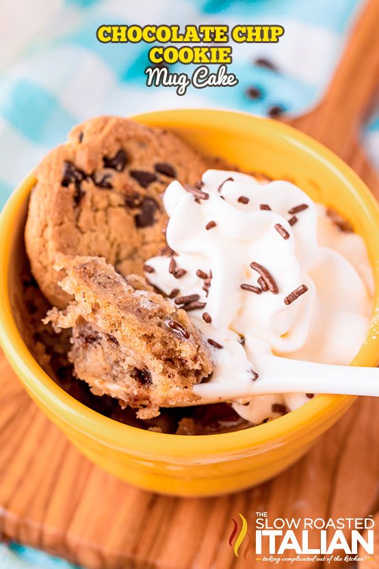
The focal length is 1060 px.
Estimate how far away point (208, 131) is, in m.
0.306
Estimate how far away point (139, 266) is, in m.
0.282
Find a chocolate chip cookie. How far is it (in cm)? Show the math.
Location: (105, 197)
Endpoints: (32, 270), (170, 133)
Size in pixels = sqrt((170 - 32)^2 + (270 - 133)^2) = 194 px
True size: about 5.2 cm
Distance = focal length * true size / size in pixels = 1060 * 5.2 / 194 = 28.4 cm
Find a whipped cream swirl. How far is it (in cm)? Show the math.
Location: (253, 262)
Endpoints: (177, 182), (327, 363)
Size in pixels = sqrt((327 - 177)^2 + (363 - 182)^2) = 235 px
True size: about 6.0 cm
Distance = focal length * true size / size in pixels = 1060 * 6.0 / 235 = 27.1 cm
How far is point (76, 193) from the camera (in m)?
0.280
